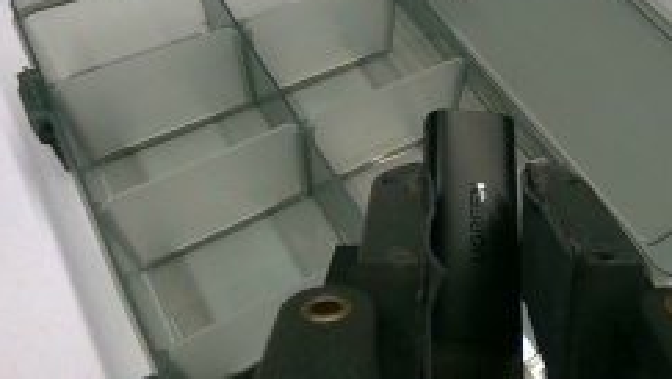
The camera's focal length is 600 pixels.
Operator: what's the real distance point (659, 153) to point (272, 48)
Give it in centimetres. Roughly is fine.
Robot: Estimated: 16 cm.
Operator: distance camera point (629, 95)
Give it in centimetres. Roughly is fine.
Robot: 25 cm.
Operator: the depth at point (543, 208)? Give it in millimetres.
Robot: Estimated at 81 mm.
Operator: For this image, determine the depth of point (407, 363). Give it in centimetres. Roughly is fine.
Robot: Approximately 7 cm.
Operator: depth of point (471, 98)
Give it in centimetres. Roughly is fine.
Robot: Roughly 22 cm from the viewpoint.
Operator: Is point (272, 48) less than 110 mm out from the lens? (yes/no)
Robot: No
